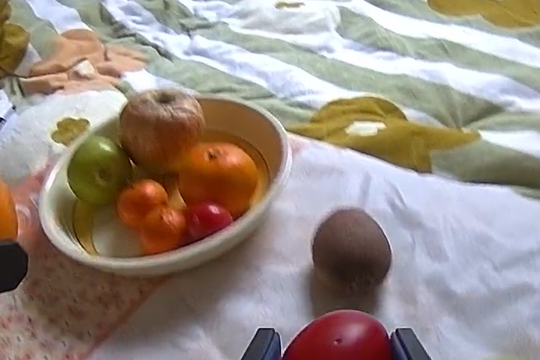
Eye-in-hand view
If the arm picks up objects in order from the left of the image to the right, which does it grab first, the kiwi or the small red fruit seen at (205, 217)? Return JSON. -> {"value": "the small red fruit"}
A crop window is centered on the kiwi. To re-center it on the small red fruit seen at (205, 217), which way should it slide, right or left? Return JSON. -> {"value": "left"}
